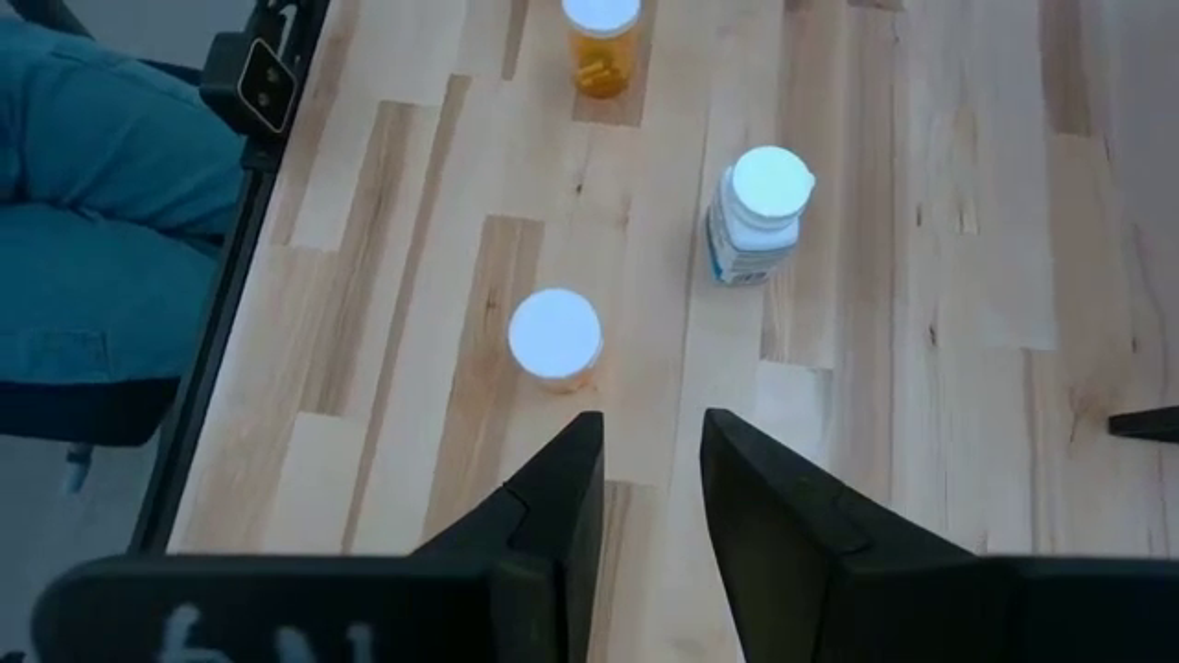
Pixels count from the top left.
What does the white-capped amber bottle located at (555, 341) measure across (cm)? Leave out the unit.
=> 4.7
